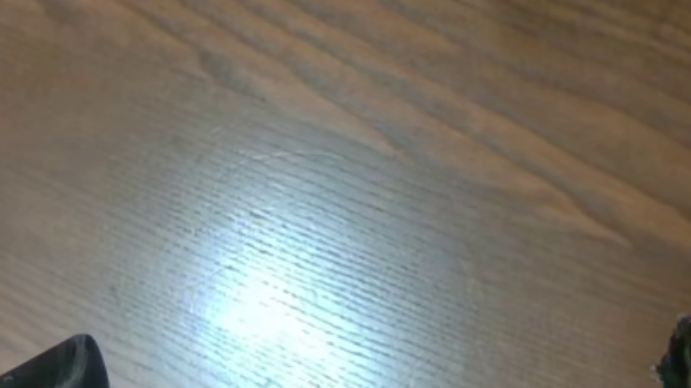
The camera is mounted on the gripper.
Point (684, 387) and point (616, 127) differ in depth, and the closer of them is point (684, 387).
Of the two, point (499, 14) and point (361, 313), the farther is point (361, 313).
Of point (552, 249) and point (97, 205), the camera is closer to point (552, 249).
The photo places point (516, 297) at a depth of 25.1 cm.
